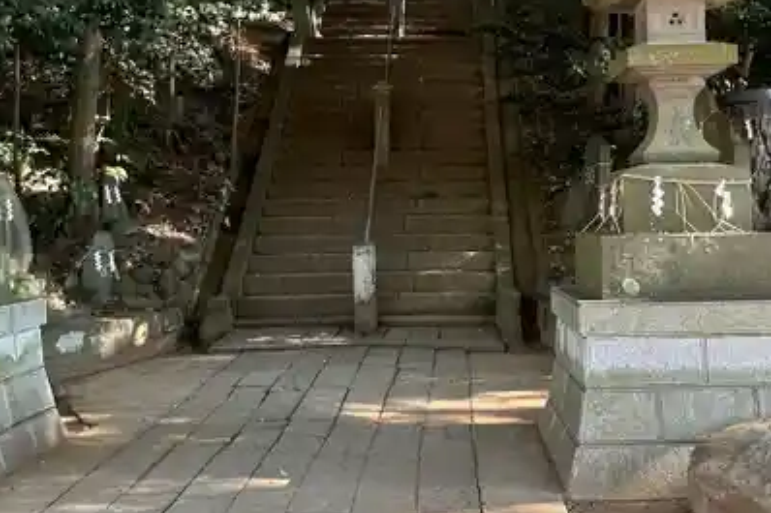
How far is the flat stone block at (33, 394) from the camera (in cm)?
499.2
